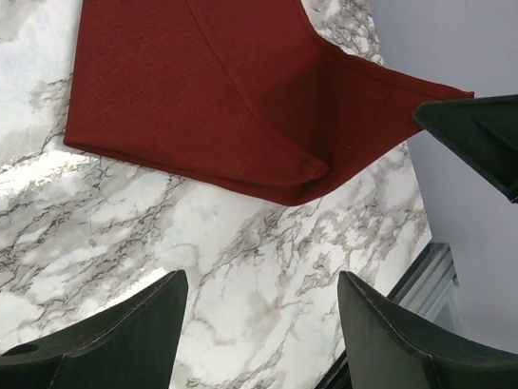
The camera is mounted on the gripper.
Q: Along the direction of approach, how far does the napkin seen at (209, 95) lie ahead of the tips?
A: 23.3 centimeters.
Q: Is the napkin left or right of the gripper, and by how much?
A: Left 5.6 centimeters.
